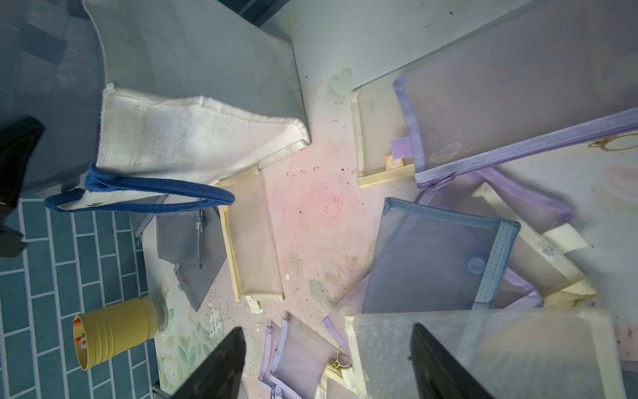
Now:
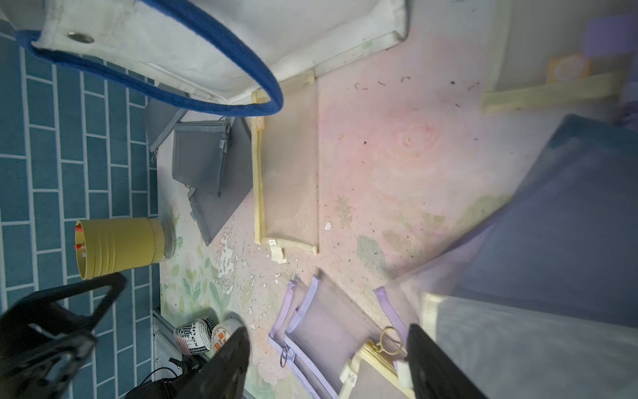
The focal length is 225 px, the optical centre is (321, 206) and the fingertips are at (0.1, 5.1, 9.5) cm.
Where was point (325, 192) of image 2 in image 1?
[281, 251]
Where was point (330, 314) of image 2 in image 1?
[301, 347]
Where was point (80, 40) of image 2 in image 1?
[94, 205]
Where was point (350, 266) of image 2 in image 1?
[308, 305]
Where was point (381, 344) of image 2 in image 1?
[338, 361]
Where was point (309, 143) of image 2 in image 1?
[263, 216]
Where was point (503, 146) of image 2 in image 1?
[377, 207]
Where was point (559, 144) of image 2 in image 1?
[387, 212]
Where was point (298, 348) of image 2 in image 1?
[282, 383]
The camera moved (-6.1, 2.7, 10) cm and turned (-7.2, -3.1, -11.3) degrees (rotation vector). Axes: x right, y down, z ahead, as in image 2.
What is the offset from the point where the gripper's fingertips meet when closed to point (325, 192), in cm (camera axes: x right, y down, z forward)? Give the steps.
Match in image 1: (281, 251)
Lens distortion: small
With the camera's turn undone = (281, 251) rotated by (7.2, 3.1, 11.3) degrees = (289, 215)
Parallax in x = 289 − 325 = -36 px
Pixels from centre = 289 − 321 = -32 px
Depth = (focal length × move right − pixels from centre × move ahead) ÷ parallax = (225 × (-6.1) − (-32) × 10) ÷ (-36) = (-1372.5 − (-320)) ÷ (-36) = -1052.5 ÷ (-36) = 29.2 cm
Right of the camera ≈ 0.5 cm
Down from the camera ≈ -1.6 cm
From the fingertips = (right, down, depth) − fingertips = (0.5, -1.6, 29.2) − (0.1, 5.1, 9.5) = (0.4, -6.7, 19.7) cm
Is that point where the fingertips would close? no
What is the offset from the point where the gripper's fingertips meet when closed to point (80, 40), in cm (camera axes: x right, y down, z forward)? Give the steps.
Match in image 1: (94, 205)
Lens distortion: small, but non-square pixels can throw off triangulation
Depth ≈ 17.4 cm
Right of the camera ≈ -18.7 cm
Down from the camera ≈ -12.0 cm
From the fingertips = (right, down, depth) − fingertips = (-18.7, -12.0, 17.4) − (0.1, 5.1, 9.5) = (-18.8, -17.1, 7.9) cm
Is that point where the fingertips would close? no
